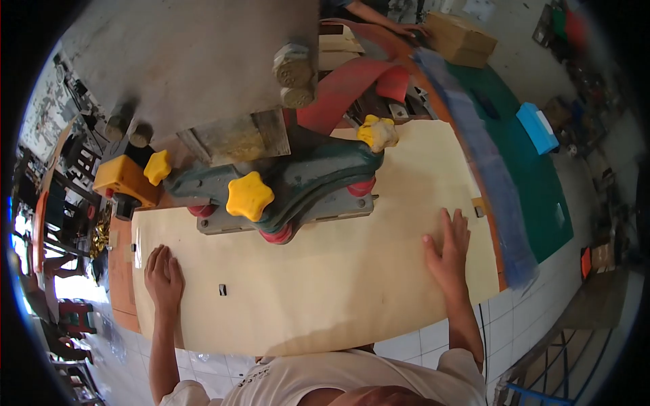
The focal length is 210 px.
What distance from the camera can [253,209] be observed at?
0.453ft

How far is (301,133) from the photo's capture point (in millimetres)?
210

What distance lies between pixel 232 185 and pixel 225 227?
15.4 centimetres

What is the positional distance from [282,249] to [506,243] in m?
0.533

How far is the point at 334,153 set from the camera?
0.667 feet

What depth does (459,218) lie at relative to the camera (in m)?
0.385

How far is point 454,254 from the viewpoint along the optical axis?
13.38 inches

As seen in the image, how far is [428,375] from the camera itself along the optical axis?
198 millimetres

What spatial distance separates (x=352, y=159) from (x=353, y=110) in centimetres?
31.3

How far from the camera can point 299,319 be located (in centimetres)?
33.4

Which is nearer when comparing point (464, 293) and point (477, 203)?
point (464, 293)

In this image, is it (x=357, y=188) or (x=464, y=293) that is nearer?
(x=357, y=188)

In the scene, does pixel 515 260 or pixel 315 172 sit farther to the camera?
pixel 515 260

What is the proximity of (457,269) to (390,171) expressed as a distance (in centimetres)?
25.1

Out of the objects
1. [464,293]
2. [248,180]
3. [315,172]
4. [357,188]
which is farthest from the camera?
[464,293]

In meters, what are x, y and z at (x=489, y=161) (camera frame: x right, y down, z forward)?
(0.440, -0.134, 0.463)

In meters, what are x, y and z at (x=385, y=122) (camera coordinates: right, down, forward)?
(0.046, -0.077, 0.172)

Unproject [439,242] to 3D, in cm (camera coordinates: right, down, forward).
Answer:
(20.9, 6.6, 37.6)

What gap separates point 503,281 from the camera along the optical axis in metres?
0.364

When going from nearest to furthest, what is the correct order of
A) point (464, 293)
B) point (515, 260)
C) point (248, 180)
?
1. point (248, 180)
2. point (464, 293)
3. point (515, 260)

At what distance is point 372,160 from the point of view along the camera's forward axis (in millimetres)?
203

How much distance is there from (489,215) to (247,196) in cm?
52.9

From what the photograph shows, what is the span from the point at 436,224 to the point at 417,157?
16.0cm
